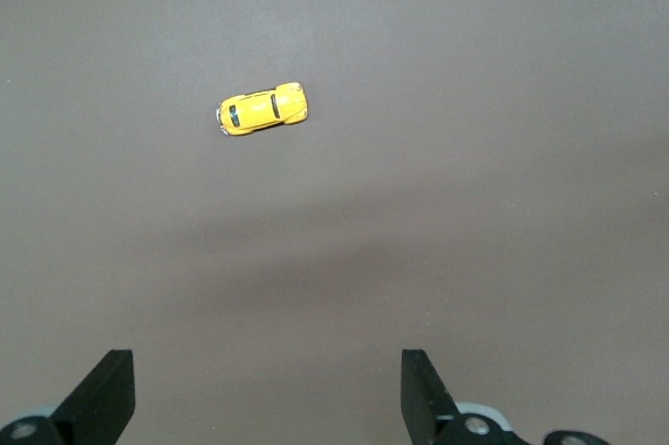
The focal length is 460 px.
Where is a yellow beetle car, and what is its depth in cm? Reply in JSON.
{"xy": [248, 113], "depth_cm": 54.3}
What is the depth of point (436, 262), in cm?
60.6
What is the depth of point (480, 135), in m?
0.578
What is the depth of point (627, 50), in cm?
56.3
